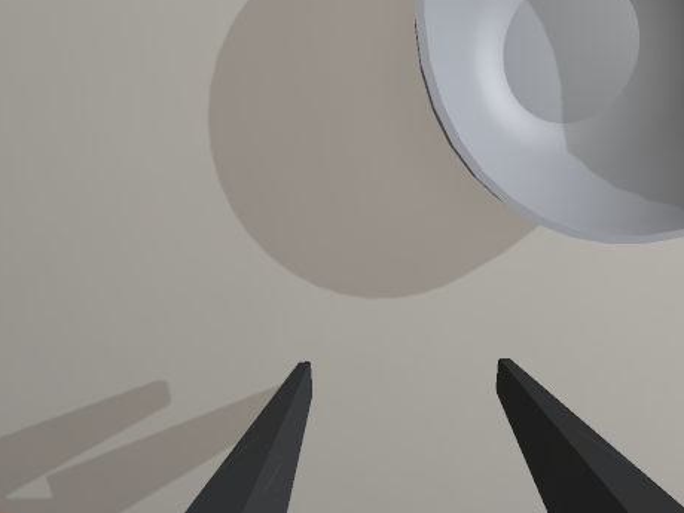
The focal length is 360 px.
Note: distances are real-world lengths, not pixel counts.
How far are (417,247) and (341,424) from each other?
116 millimetres

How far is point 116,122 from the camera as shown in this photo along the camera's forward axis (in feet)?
0.60

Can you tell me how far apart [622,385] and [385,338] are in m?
0.14

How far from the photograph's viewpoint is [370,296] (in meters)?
0.20

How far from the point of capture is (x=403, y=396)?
0.21 metres

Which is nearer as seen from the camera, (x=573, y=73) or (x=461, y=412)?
(x=573, y=73)

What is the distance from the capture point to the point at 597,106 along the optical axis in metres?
0.16

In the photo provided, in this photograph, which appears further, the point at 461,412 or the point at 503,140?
the point at 461,412

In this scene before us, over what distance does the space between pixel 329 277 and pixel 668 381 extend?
0.21 m

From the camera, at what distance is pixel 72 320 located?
0.21 meters

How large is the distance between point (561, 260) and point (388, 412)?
131 mm

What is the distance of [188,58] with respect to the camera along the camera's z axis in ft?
0.57

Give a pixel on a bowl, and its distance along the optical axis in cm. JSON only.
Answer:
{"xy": [637, 98], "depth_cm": 15.7}

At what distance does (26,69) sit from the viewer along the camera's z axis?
182 mm

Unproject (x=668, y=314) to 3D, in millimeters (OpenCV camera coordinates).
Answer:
(186, 33, 186)

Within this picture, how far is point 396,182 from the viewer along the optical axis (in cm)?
18.1

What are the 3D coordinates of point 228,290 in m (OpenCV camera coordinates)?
(-0.059, 0.019, 0.201)
